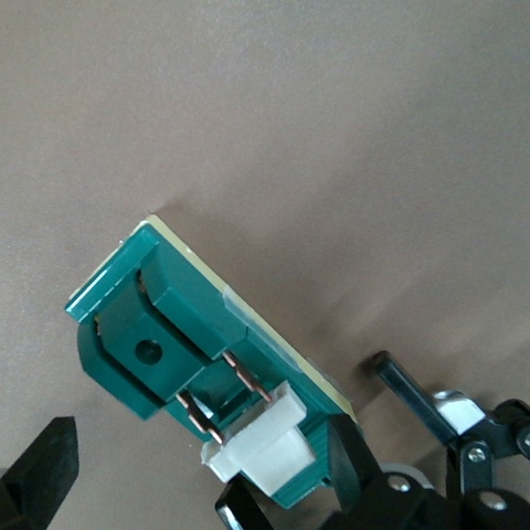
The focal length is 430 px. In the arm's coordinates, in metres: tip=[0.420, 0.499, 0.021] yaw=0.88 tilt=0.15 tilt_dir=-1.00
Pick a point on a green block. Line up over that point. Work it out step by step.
Green block: at (194, 363)
Where the gripper would land: (203, 422)
Gap right in the picture: about 0.001 m
Gap up in the picture: about 0.037 m
Picture right, in the arm's axes = (cos(yaw), sin(yaw)) = (cos(0.88), sin(0.88)) = (0.637, 0.771)
Picture up, in the arm's axes = (-sin(yaw), cos(yaw)) = (-0.771, 0.637)
Move = gap right * picture right + gap up * picture up = 0.001 * (0.637, 0.771) + 0.037 * (-0.771, 0.637) = (-0.028, 0.024) m
Target = tip + move = (0.420, 0.499) + (-0.028, 0.024) = (0.392, 0.523) m
Length of the move = sqrt((-0.028)^2 + 0.024^2) = 0.037 m
Lined up already (within 0.02 m)? 0.037 >= 0.02, so no
